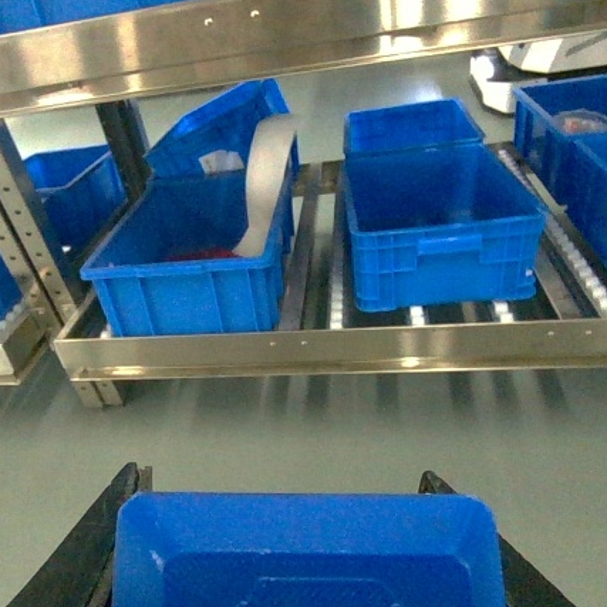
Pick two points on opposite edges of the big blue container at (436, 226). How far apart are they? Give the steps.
Physical size ≈ 31.3 cm
Edge pixels: (352, 234), (543, 217)
Apparent size = √((543 − 352)² + (234 − 217)²) = 192 px
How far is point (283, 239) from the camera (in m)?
1.222
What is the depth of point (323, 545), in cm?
6.3
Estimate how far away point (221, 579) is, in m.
0.062
